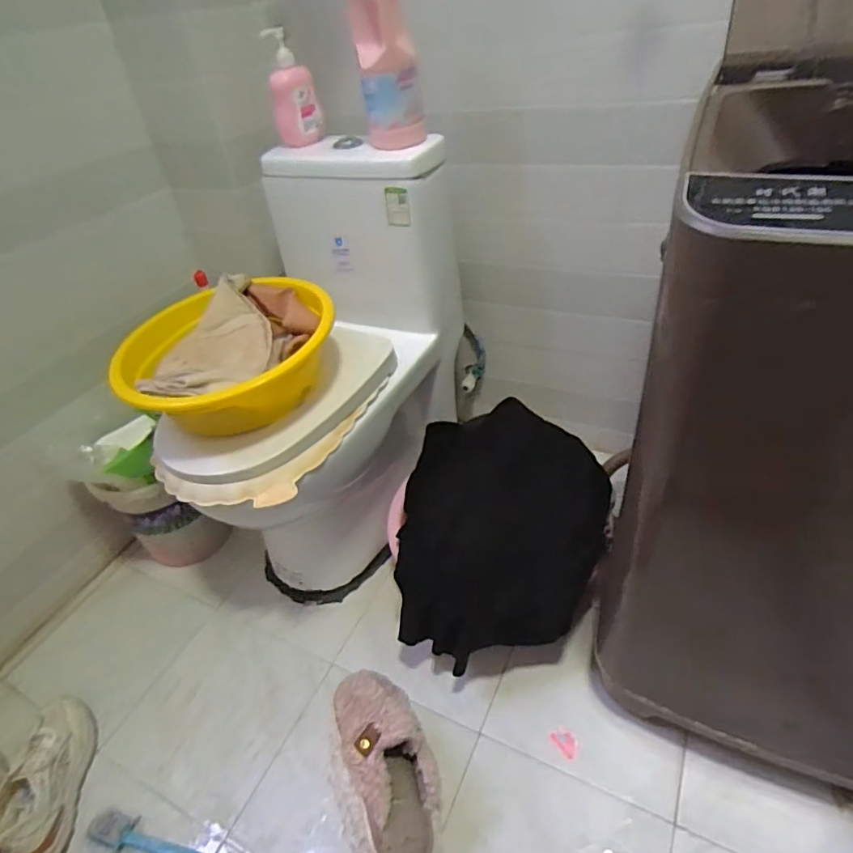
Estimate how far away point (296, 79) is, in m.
0.972
